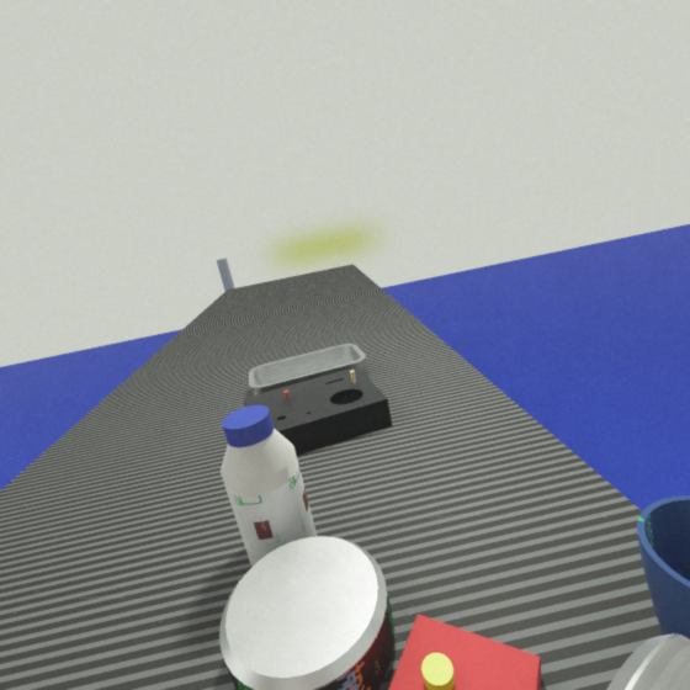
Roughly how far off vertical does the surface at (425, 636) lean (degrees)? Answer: 90 degrees
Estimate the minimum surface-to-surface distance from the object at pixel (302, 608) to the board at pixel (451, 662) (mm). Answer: 6 mm
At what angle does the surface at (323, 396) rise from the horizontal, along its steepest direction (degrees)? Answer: 1 degree
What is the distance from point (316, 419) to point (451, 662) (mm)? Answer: 233 mm
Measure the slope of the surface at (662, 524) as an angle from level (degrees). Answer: 82 degrees
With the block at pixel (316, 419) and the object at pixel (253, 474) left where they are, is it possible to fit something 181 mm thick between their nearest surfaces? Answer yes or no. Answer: no
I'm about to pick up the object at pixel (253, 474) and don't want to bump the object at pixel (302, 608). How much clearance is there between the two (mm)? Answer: 13 mm
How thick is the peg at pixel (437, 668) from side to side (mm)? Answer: 13 mm
